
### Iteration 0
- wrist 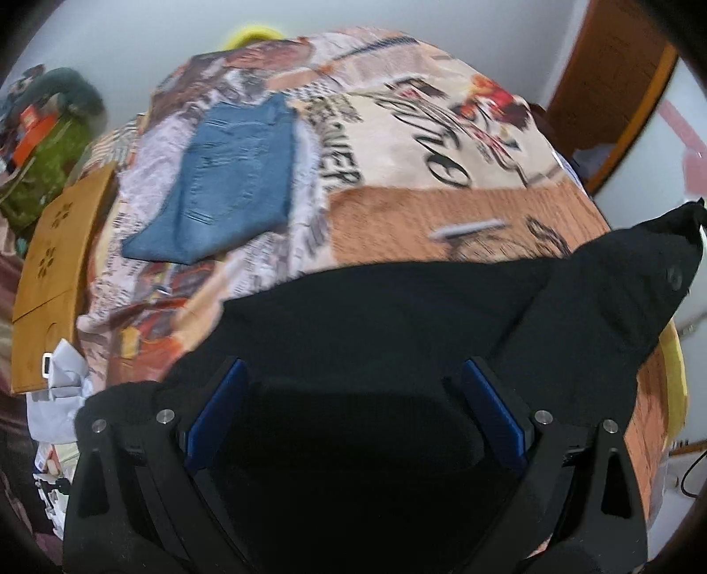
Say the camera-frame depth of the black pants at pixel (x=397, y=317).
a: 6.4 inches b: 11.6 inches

a

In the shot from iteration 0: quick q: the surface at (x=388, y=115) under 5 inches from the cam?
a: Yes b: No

b

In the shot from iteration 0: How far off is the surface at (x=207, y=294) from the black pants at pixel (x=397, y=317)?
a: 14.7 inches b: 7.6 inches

b


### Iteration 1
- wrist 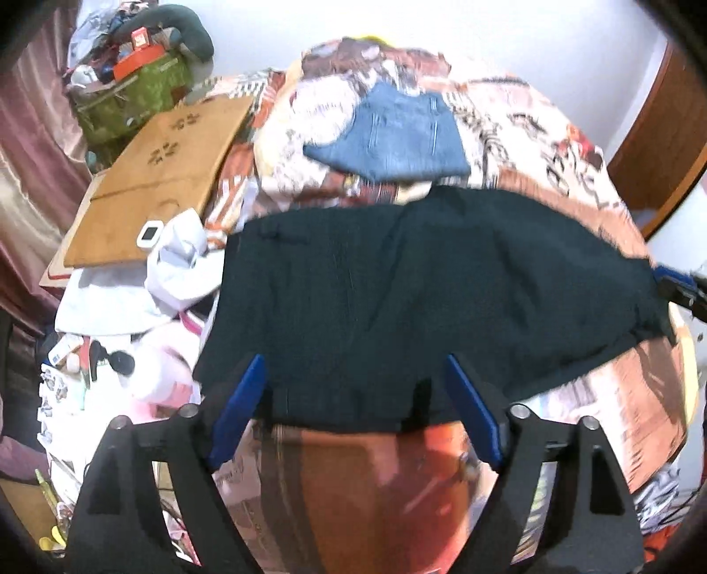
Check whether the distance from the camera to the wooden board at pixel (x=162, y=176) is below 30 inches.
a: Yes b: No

a

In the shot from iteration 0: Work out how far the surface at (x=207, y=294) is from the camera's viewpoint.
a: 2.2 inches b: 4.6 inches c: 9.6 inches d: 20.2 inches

c

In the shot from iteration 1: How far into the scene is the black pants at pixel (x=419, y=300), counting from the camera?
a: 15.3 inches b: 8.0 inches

b

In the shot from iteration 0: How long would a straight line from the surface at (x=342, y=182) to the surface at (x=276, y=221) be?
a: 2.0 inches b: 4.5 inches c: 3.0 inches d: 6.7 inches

c

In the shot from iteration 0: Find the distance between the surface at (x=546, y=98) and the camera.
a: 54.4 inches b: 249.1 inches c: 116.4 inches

a

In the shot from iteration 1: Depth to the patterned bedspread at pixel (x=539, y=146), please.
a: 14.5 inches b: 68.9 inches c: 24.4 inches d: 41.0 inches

a

